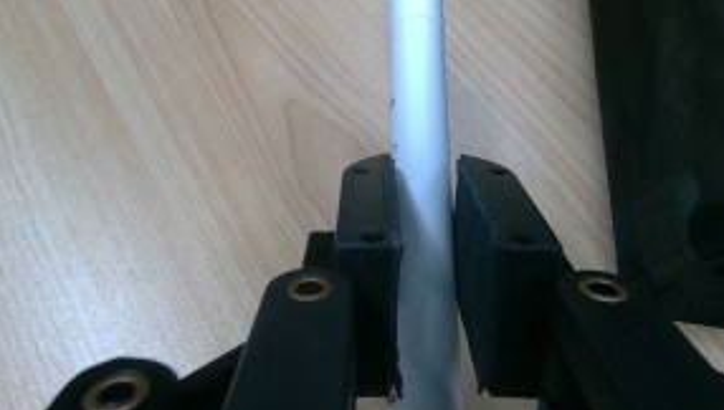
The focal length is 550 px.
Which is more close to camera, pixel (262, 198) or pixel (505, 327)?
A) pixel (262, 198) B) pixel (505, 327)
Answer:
B
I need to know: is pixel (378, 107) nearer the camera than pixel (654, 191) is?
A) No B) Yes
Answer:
A
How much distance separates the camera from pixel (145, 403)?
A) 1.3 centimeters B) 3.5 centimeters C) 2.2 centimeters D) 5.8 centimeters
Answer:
D
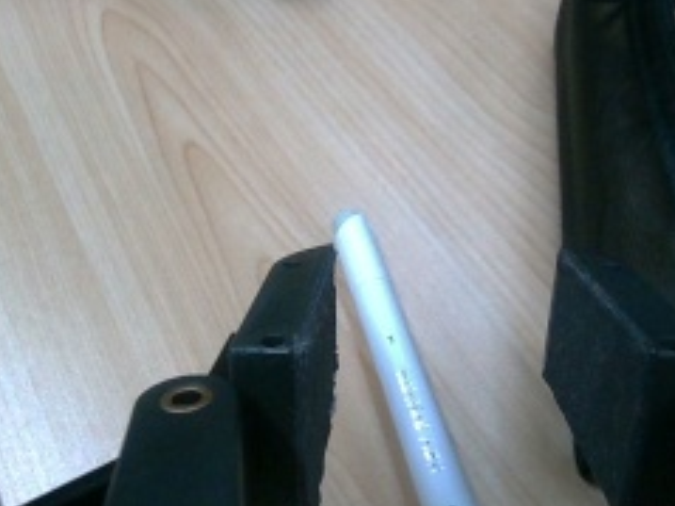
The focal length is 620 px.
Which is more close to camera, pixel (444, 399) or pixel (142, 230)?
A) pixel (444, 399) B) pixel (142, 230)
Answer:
A
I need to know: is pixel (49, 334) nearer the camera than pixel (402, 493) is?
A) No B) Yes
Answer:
A
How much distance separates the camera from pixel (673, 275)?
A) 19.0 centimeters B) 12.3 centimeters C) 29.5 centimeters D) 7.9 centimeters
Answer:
B
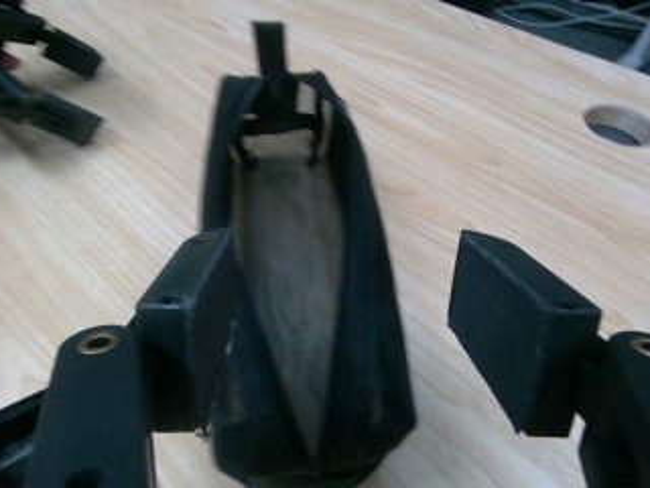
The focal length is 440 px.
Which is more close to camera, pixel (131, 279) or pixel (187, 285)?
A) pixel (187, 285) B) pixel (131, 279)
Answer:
A
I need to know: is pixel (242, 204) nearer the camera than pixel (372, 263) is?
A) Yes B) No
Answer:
B
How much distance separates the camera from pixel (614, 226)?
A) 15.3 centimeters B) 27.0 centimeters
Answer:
B
